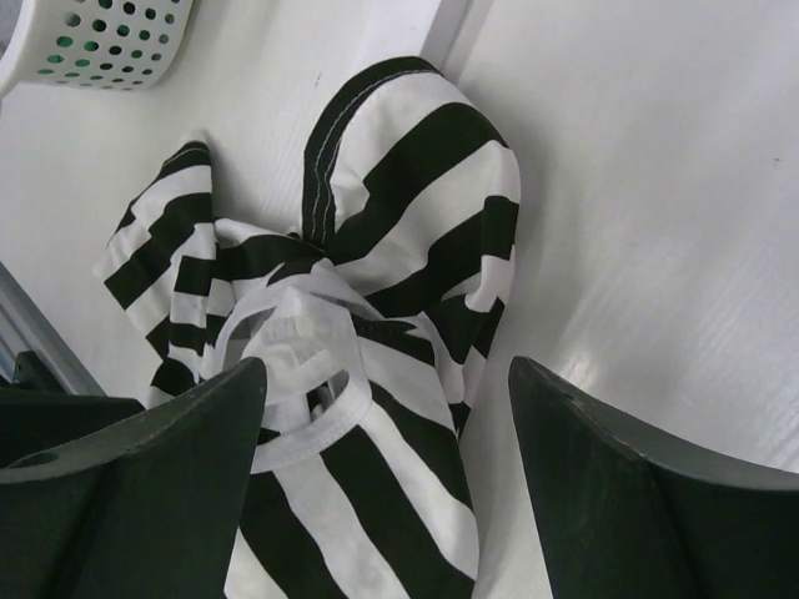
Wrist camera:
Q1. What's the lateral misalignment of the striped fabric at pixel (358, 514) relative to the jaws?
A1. It comes to 1.1 centimetres left.

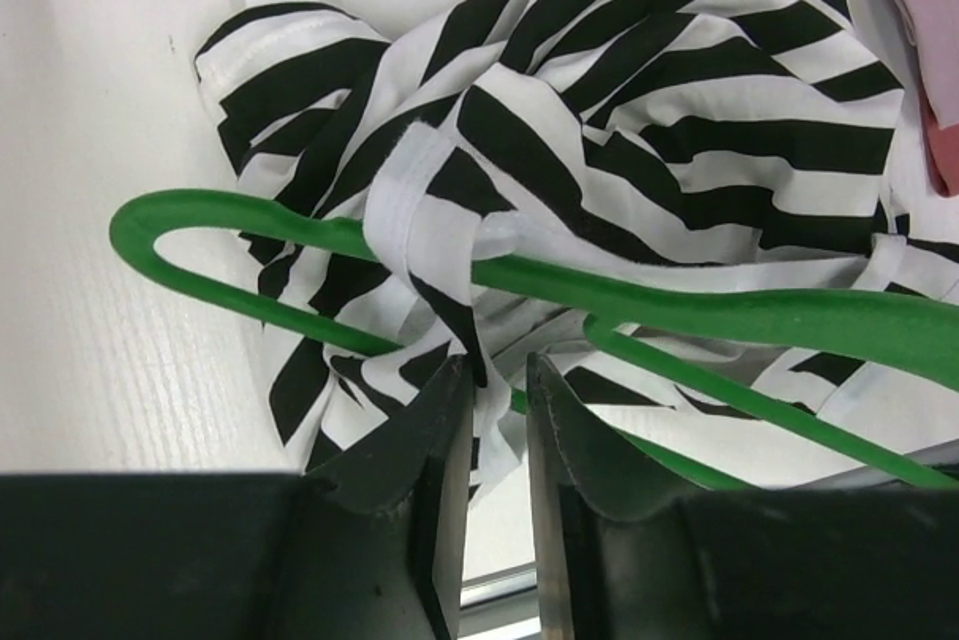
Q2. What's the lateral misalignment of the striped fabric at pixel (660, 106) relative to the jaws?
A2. It comes to 7.0 centimetres right.

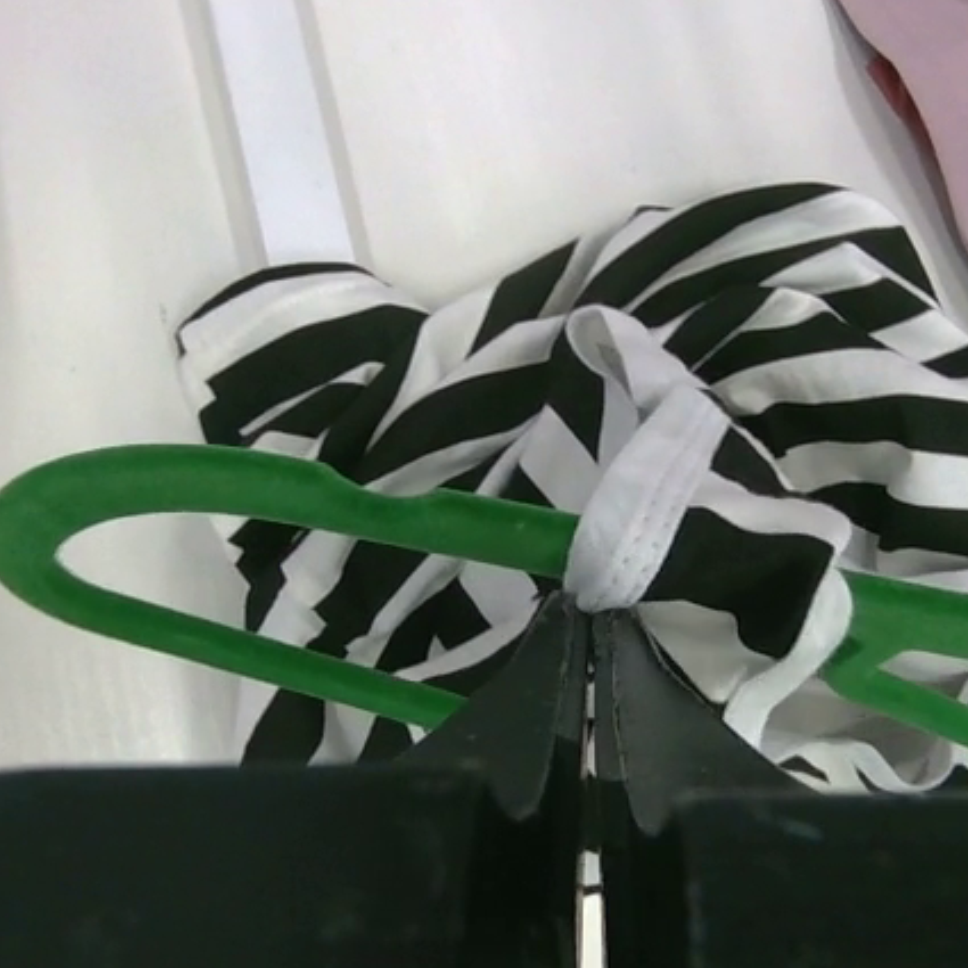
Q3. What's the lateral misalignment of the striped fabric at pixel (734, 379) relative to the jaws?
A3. It comes to 5.2 centimetres right.

